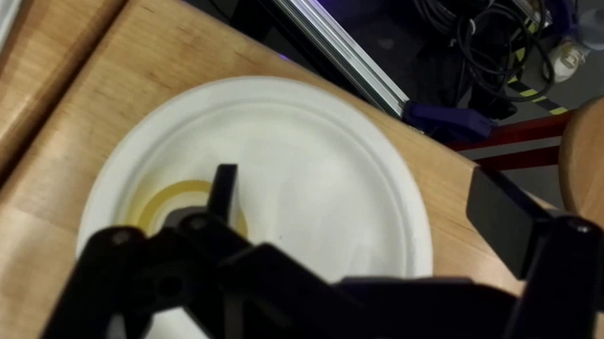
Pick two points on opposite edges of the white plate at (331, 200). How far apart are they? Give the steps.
True size ≈ 14.2 cm
Edges: (108, 159), (418, 191)
Apparent size = √((418 - 108)² + (191 - 159)²) = 312 px
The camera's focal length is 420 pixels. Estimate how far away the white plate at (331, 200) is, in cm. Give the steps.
Depth = focal length · true size / apparent size = 420 · 14.2 / 312 = 19.1 cm
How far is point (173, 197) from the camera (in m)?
0.19
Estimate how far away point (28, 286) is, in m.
0.17
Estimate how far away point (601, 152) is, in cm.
73.3
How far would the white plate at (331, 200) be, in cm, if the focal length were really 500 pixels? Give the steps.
Depth = focal length · true size / apparent size = 500 · 14.2 / 312 = 22.8 cm
